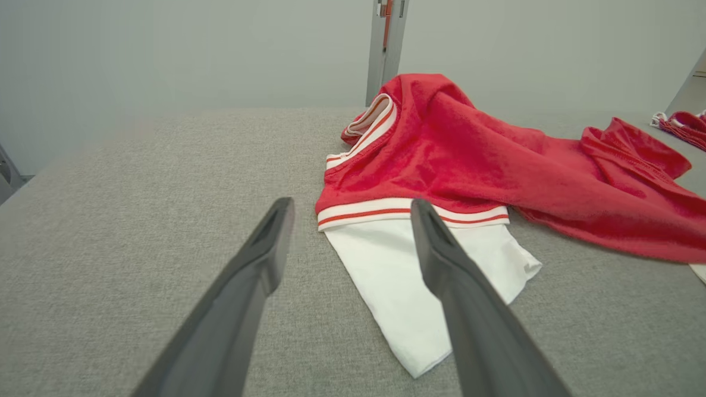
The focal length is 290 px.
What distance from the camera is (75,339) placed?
16.1 centimetres

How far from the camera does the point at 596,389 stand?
170mm

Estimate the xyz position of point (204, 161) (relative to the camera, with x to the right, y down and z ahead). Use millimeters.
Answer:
(-157, -39, 301)

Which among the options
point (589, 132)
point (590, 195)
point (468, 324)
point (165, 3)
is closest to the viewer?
point (468, 324)

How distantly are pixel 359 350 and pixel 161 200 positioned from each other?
0.213 metres

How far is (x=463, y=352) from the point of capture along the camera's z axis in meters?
0.066

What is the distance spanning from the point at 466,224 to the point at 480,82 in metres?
0.695

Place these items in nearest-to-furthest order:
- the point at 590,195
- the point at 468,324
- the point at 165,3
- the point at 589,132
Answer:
the point at 468,324 < the point at 590,195 < the point at 589,132 < the point at 165,3

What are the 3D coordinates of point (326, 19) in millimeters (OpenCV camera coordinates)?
(-60, -406, 639)

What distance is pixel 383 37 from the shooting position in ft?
2.251

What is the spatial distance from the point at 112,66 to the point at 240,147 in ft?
1.867

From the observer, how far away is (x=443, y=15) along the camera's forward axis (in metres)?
0.671

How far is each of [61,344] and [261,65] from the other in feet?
2.163

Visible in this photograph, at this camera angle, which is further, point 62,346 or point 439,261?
point 62,346

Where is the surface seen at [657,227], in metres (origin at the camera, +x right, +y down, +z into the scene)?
(0.250, 0.024, 0.234)

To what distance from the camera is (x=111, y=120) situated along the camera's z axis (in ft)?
2.264

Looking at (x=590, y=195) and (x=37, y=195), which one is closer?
(x=590, y=195)

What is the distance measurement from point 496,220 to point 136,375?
26.4cm

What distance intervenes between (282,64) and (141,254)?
599 millimetres

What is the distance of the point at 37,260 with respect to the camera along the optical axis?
20.0cm

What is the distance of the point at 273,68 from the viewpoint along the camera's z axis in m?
0.684

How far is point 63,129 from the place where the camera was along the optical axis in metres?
0.682

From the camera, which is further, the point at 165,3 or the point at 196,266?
the point at 165,3
